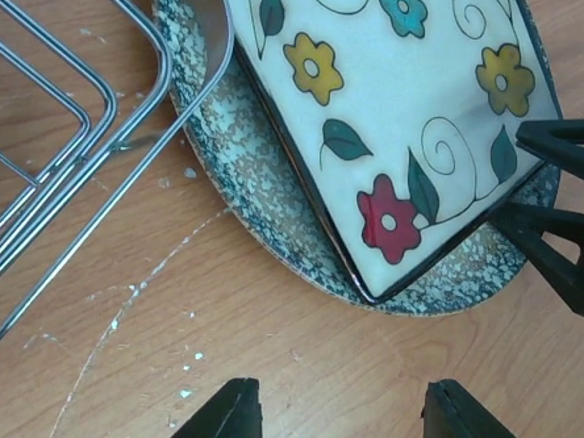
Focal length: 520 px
Operator: Depth check: which is nearer the camera, the surface at (346, 216) or the surface at (466, 121)?
A: the surface at (346, 216)
B: the surface at (466, 121)
Robot: A
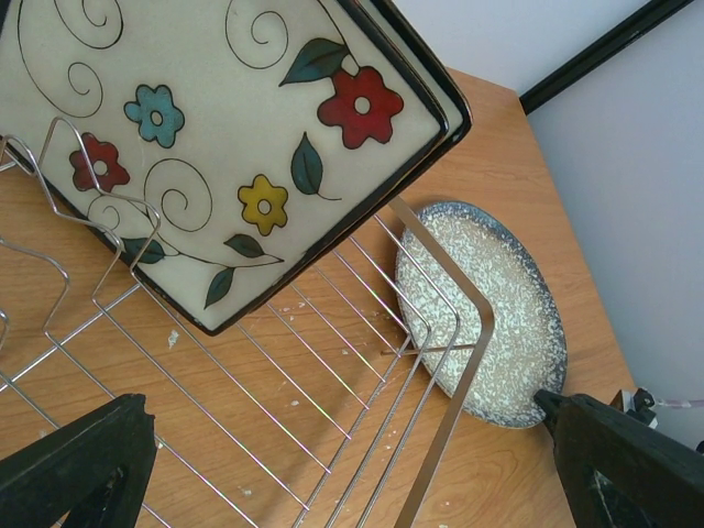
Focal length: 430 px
Operator: Depth check: which is nearer the camera, the surface at (663, 52) or the surface at (185, 108)?
A: the surface at (663, 52)
B: the surface at (185, 108)
Robot: B
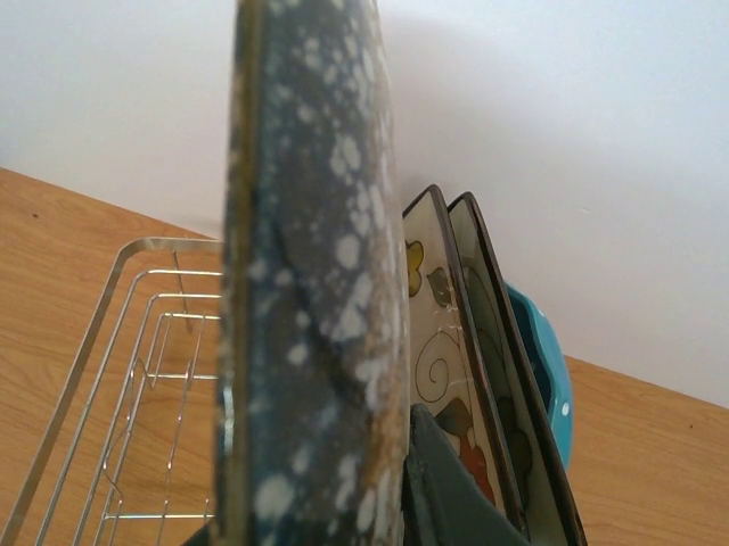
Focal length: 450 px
Operator: Depth check: which is nearer the camera, the surface at (39, 491) or the surface at (472, 529)?
A: the surface at (472, 529)
B: the surface at (39, 491)
Robot: A
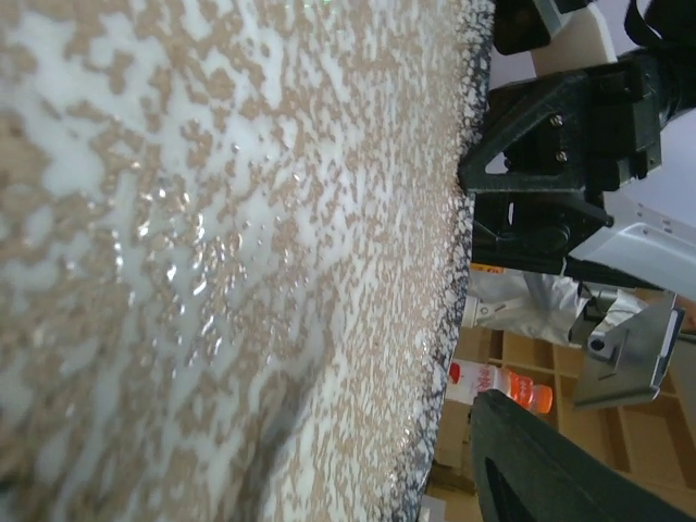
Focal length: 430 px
Operator: Depth check: which is nearer the camera, the surface at (688, 289) or the surface at (445, 136)?
A: the surface at (688, 289)
B: the surface at (445, 136)
Robot: B
